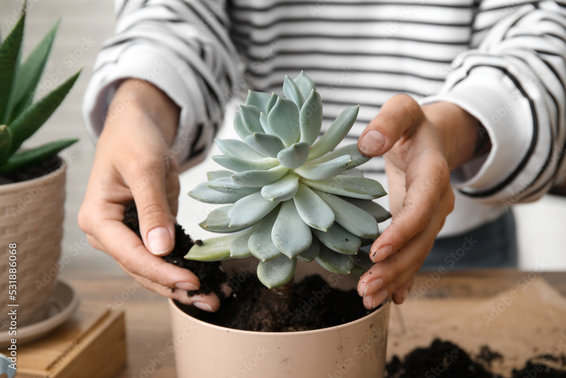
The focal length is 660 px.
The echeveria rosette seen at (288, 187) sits 36 centimetres from the camera.
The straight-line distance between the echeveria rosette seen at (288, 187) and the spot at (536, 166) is 27 centimetres.
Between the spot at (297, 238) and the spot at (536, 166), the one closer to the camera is the spot at (297, 238).
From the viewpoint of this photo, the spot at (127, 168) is 43 centimetres away.
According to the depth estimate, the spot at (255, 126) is 38 centimetres from the camera.
